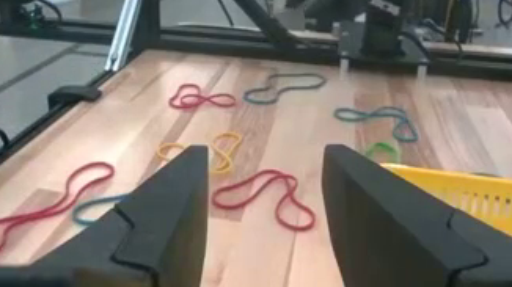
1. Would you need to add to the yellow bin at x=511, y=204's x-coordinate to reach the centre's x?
no
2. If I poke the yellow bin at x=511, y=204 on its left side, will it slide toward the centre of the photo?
no
